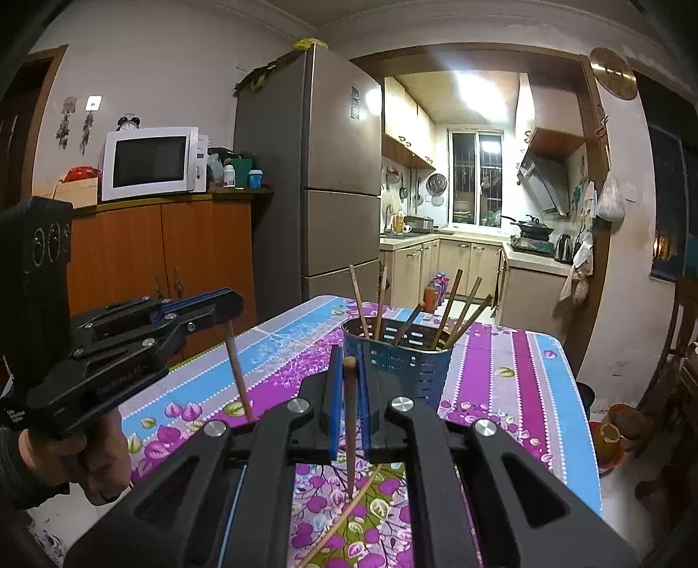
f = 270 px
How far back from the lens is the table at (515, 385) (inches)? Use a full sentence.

Along the camera's viewing axis, the table at (515, 385) is 16.4 in out.

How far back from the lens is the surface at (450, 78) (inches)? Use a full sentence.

Along the camera's viewing axis, the surface at (450, 78) is 68.7 in out.

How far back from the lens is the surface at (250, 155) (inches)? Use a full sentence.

Along the camera's viewing axis, the surface at (250, 155) is 41.2 in out.

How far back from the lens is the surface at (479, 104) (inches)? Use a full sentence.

Along the camera's viewing axis, the surface at (479, 104) is 84.9 in out.

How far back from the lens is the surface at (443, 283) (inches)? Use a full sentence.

Along the camera's viewing axis, the surface at (443, 283) is 114.2 in out.

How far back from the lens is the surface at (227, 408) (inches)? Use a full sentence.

Along the camera's viewing axis, the surface at (227, 408) is 14.6 in out.

